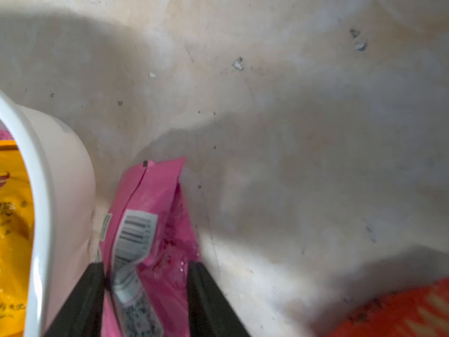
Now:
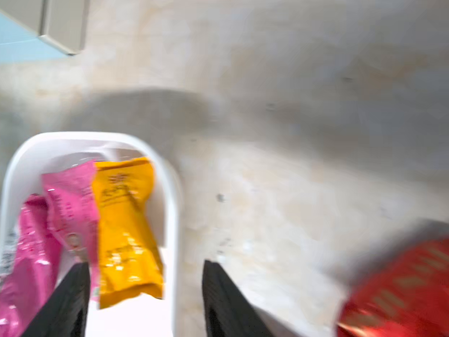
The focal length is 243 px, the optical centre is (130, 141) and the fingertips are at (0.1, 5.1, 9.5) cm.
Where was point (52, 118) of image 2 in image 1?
out of view
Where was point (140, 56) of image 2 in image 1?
out of view
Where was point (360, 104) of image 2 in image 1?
[367, 74]
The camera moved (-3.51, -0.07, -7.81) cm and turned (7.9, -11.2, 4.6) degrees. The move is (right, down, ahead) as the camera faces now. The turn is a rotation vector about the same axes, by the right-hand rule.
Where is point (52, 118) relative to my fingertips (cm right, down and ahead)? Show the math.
Match in image 1: out of view, so can't triangulate
Depth by eye ≈ 28.2 cm
Right of the camera ≈ -9.1 cm
Down from the camera ≈ -2.5 cm
Offset = (right, down, depth) - fingertips = (-9.1, -2.5, 28.2) - (0.1, 5.1, 9.5) = (-9.2, -7.6, 18.7) cm
Between the fingers? no
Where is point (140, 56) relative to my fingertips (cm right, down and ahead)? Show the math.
Match in image 1: out of view, so can't triangulate
Depth by eye ≈ 24.3 cm
Right of the camera ≈ 1.0 cm
Down from the camera ≈ -7.9 cm
Offset = (right, down, depth) - fingertips = (1.0, -7.9, 24.3) - (0.1, 5.1, 9.5) = (0.9, -13.0, 14.8) cm
Between the fingers? no
